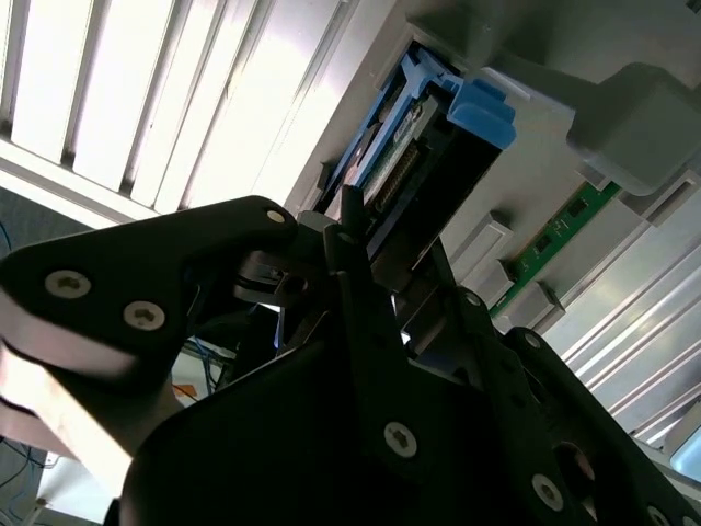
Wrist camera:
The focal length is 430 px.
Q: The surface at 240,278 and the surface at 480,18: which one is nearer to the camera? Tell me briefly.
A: The surface at 240,278 is nearer.
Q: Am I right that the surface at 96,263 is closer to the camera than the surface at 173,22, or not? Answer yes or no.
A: yes
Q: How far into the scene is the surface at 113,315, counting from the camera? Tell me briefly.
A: About 6.7 cm.
